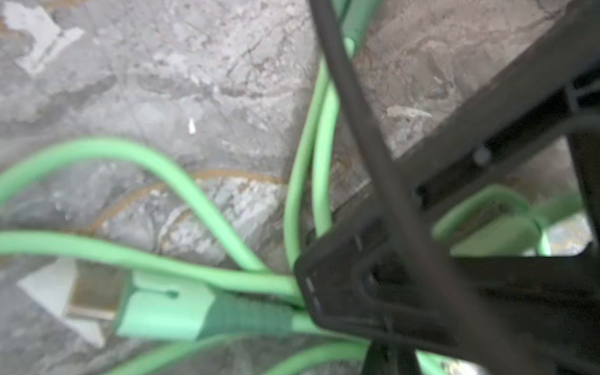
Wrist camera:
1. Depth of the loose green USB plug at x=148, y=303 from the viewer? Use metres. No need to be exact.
The loose green USB plug at x=148, y=303 sits about 0.09 m away.
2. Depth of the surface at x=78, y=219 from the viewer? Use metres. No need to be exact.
The surface at x=78, y=219 sits about 0.09 m away.
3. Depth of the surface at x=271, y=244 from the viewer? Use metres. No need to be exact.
The surface at x=271, y=244 sits about 0.10 m away.
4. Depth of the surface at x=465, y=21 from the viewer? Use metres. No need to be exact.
The surface at x=465, y=21 sits about 0.11 m away.
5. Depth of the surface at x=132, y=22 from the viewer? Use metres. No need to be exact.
The surface at x=132, y=22 sits about 0.09 m away.
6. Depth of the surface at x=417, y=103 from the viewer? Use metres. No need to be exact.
The surface at x=417, y=103 sits about 0.11 m away.
